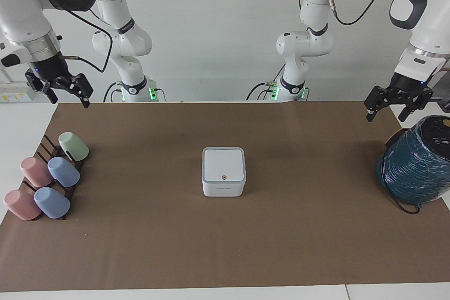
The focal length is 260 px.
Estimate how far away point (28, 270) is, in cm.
79.9
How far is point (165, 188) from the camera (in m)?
0.97
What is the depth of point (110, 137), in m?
1.11
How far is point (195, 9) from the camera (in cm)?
149.4
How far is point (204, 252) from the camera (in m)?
0.84
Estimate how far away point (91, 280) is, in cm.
78.6
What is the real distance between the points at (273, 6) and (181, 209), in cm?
127.9
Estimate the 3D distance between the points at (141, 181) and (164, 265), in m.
0.33
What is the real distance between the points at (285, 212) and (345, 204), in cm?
22.6
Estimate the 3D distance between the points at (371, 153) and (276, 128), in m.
0.41
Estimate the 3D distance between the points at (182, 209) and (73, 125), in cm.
64.6
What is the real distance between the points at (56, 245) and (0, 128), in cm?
64.8
